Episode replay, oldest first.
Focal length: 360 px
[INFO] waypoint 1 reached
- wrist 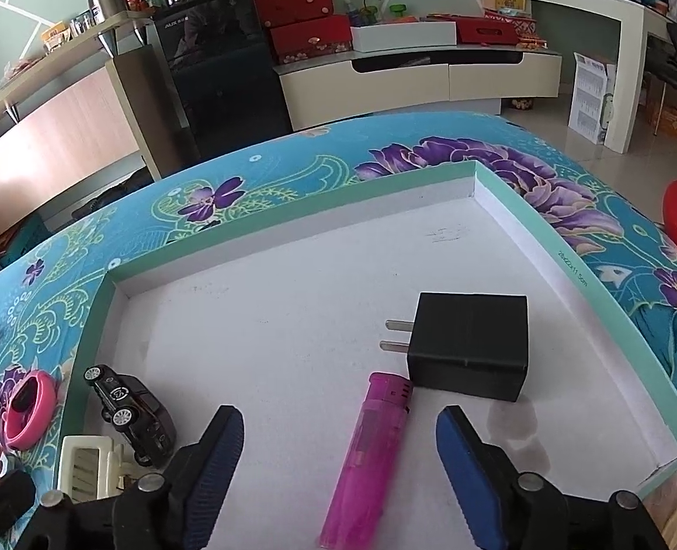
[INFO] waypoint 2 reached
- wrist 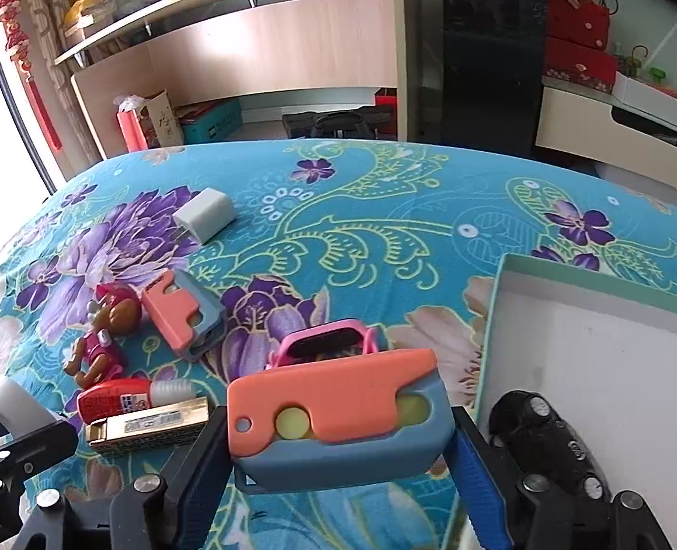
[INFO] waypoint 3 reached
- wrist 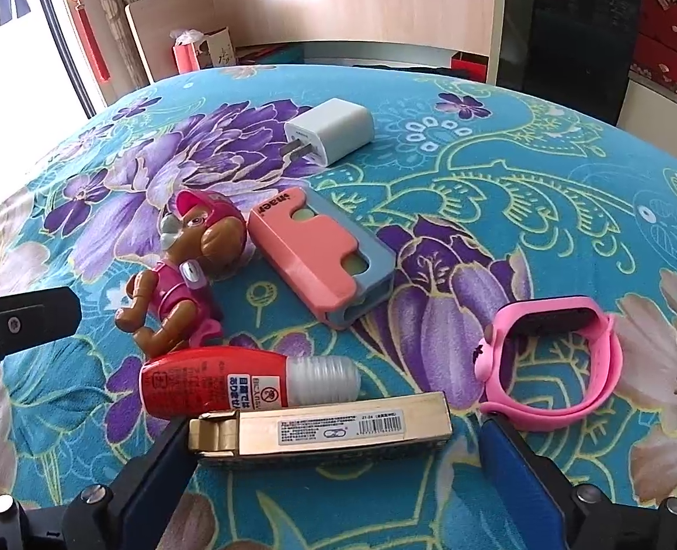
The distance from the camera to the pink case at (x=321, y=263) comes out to 13.8 centimetres.
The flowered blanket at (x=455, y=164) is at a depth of 20.2 centimetres.
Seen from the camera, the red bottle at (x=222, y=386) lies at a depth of 10.5 centimetres.
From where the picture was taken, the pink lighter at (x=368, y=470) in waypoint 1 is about 12.4 centimetres away.
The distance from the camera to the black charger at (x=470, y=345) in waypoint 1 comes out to 13.7 centimetres.
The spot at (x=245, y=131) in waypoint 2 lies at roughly 161.0 centimetres from the camera.
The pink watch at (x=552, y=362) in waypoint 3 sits 12.1 centimetres from the camera.
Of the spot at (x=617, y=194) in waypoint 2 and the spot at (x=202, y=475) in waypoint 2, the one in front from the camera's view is the spot at (x=202, y=475) in waypoint 2.
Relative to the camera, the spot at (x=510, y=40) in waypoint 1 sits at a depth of 123.2 centimetres.
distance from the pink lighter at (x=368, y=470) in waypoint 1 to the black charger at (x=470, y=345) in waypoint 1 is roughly 6.5 centimetres
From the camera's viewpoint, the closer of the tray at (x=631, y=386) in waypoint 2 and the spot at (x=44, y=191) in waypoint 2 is the tray at (x=631, y=386) in waypoint 2.
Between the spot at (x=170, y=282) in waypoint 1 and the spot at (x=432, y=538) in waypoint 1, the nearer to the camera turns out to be the spot at (x=432, y=538) in waypoint 1.
